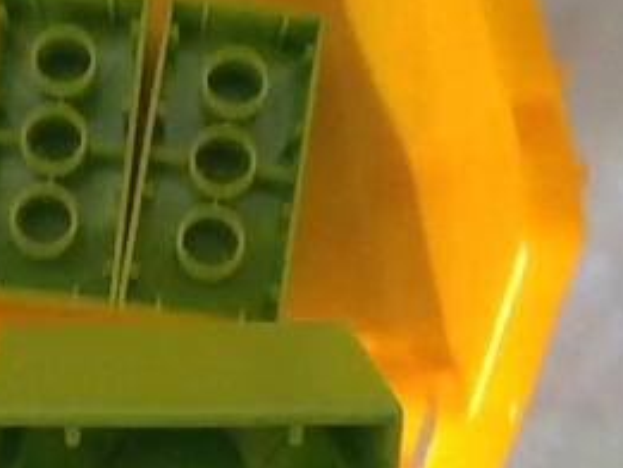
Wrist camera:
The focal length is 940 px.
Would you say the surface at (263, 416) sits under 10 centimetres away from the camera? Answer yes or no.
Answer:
Yes
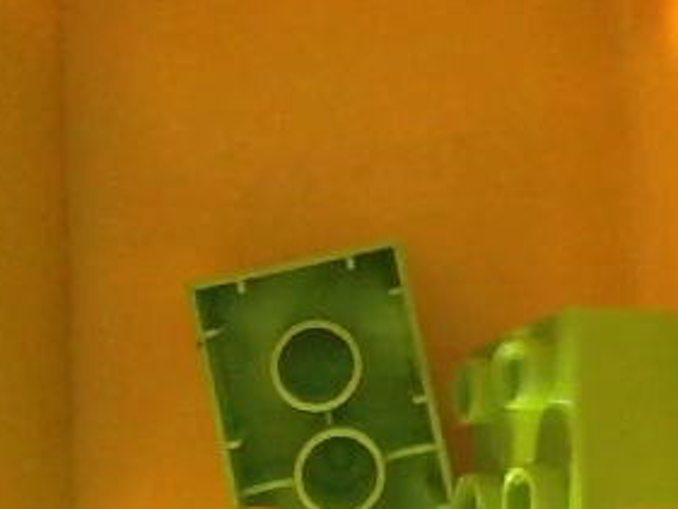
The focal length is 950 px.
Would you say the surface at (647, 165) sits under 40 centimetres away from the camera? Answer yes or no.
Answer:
Yes
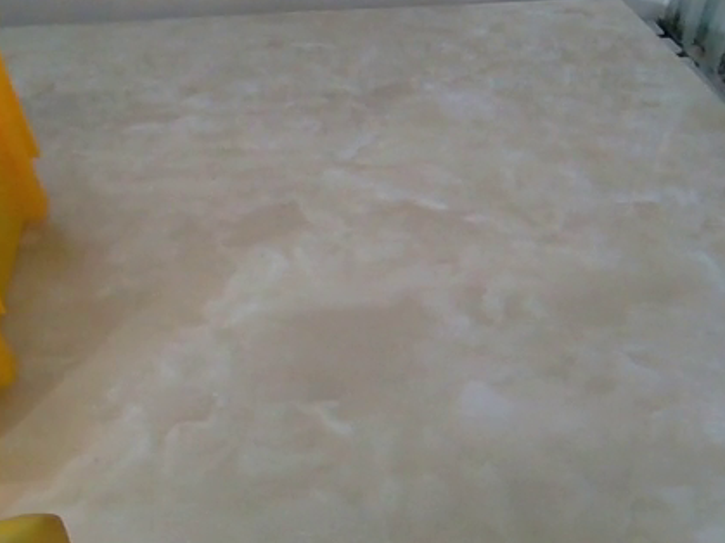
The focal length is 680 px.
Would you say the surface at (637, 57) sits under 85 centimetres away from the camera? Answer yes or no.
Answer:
Yes
